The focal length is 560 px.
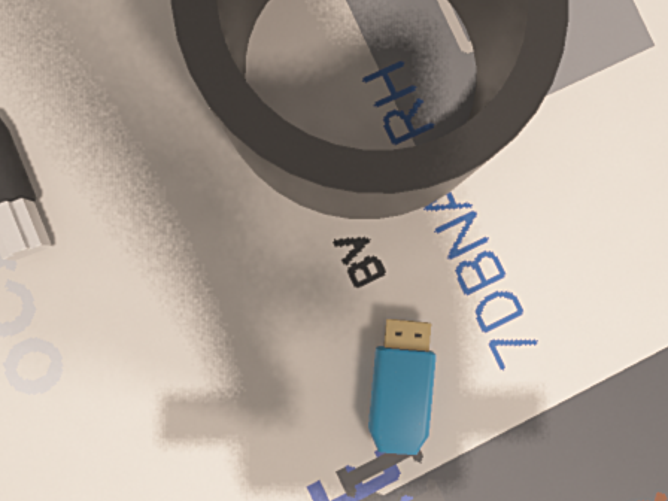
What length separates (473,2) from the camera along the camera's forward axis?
0.572 feet

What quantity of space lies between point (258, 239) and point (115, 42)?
7.7 cm

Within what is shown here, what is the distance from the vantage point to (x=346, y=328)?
180mm

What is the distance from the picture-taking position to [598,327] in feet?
0.593

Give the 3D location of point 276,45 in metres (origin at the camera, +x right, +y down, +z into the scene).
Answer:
(-0.018, -0.066, 0.186)

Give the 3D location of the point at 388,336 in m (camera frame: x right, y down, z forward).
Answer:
(0.017, 0.027, 0.173)

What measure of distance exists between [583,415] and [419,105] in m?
0.116

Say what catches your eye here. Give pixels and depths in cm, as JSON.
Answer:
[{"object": "plug", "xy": [403, 388], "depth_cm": 16.9}]

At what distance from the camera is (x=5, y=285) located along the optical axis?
18.0 centimetres

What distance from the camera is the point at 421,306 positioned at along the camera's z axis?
181mm

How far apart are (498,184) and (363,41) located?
6.5cm

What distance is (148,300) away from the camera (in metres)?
0.180

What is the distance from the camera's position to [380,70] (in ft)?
0.611

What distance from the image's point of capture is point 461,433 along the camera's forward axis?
178mm

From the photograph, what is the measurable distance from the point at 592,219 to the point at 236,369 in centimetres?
12.7
